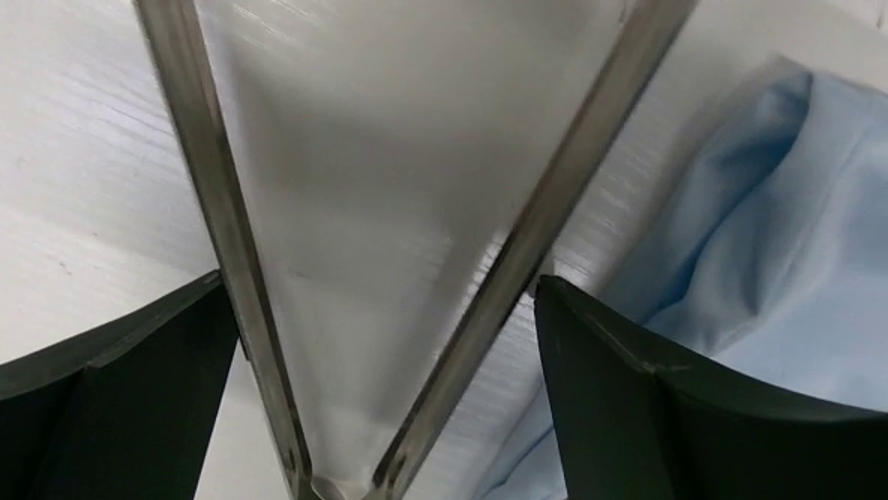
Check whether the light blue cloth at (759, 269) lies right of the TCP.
yes
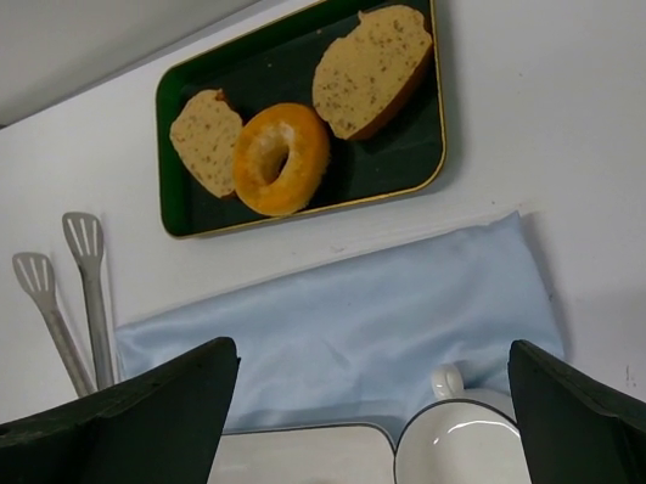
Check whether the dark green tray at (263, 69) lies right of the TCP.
no
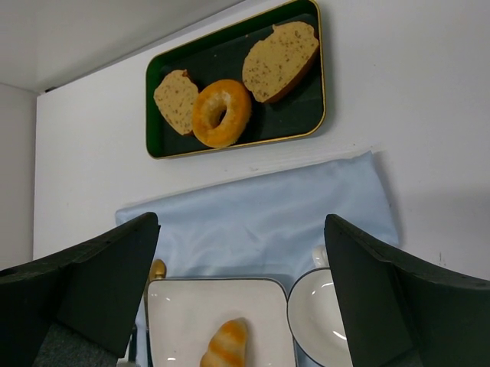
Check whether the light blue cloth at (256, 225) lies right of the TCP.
yes
